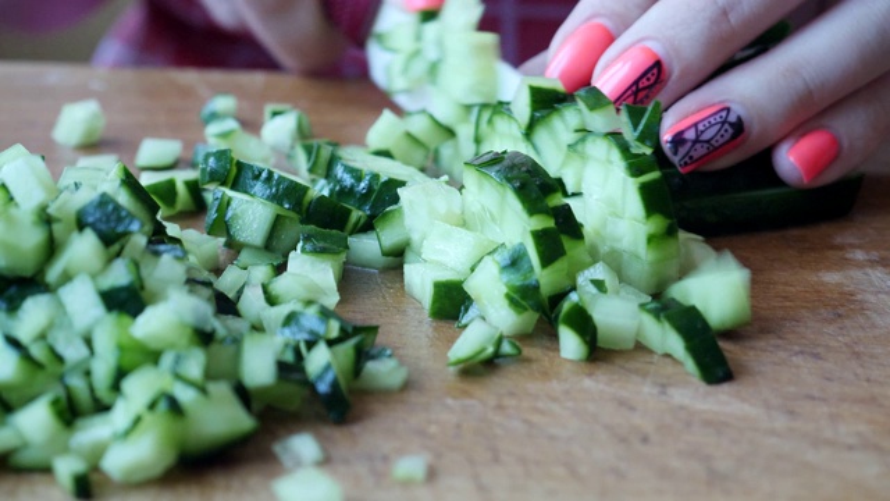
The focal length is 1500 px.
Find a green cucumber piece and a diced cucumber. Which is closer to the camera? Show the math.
Green cucumber piece: pixel (79, 124), depth ≈ 35.9 cm
Diced cucumber: pixel (683, 338), depth ≈ 26.3 cm
Depths: 26.3 < 35.9
Closer: diced cucumber
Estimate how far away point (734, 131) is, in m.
0.307
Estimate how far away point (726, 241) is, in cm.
31.3
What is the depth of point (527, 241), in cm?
27.3
